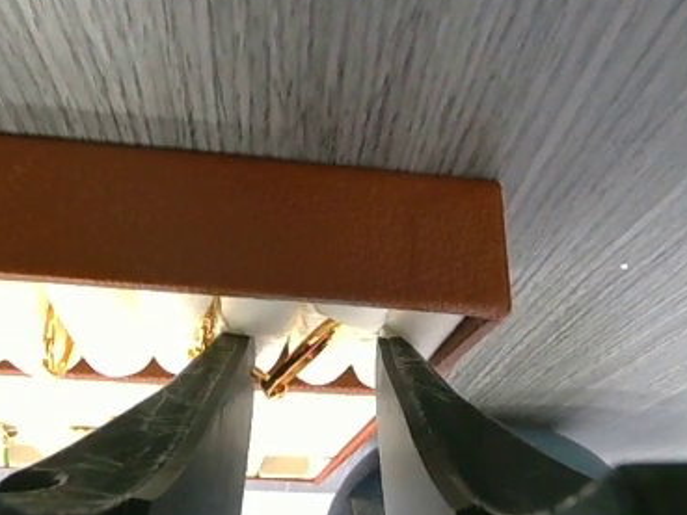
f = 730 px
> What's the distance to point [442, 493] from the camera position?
approx. 2.7 inches
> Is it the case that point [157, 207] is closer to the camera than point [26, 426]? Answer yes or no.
yes
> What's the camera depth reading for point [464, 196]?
approx. 4.7 inches
